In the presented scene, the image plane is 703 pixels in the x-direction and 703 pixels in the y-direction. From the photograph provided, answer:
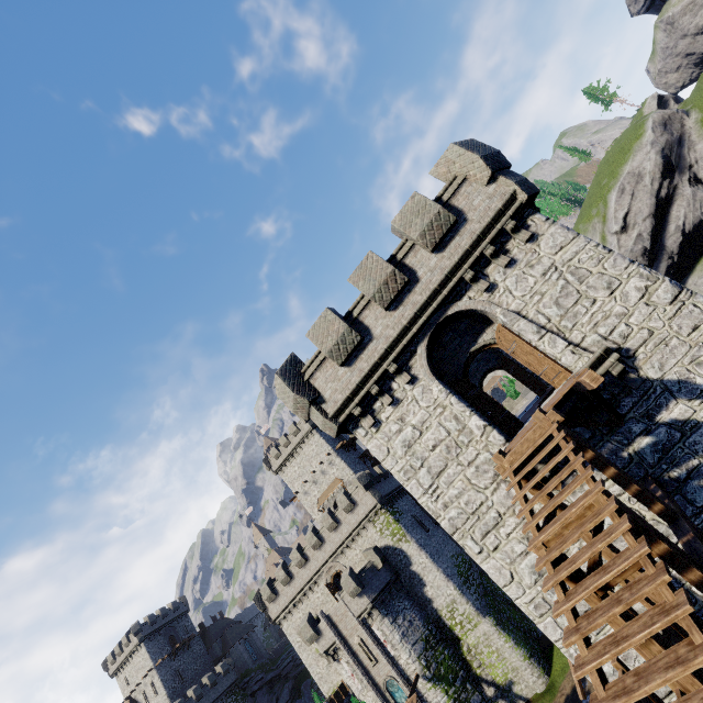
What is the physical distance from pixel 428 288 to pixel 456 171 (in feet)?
13.7

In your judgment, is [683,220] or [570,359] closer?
[570,359]

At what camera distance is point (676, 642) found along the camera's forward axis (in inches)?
296

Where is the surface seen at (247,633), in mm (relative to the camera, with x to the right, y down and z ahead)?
(-20653, 56059, 69938)

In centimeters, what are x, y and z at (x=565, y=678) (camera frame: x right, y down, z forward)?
(1685, 2577, 2772)

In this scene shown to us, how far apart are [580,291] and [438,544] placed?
3735 cm

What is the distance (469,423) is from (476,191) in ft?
25.2

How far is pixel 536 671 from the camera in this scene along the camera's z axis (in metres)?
29.6

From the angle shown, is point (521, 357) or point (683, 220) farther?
point (683, 220)

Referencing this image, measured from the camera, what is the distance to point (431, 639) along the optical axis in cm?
3306

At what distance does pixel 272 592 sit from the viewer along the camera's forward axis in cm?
4156

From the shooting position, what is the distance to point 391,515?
3819cm

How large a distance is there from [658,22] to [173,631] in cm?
14556

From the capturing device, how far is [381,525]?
38312 millimetres

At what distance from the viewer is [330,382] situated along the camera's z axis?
42.5 feet

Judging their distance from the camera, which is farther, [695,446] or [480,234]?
[480,234]

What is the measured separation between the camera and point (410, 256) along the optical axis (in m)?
12.4

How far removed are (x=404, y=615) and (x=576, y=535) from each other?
3623 centimetres

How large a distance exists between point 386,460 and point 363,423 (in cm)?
152

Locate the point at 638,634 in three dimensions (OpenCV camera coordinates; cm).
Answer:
(347, 342, 425)

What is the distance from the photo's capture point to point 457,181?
39.7 feet

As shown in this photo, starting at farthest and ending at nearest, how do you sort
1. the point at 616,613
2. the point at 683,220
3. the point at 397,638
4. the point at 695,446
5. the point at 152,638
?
the point at 152,638 > the point at 683,220 > the point at 397,638 > the point at 695,446 > the point at 616,613

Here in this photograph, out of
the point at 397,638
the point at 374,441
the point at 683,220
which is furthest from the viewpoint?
the point at 683,220
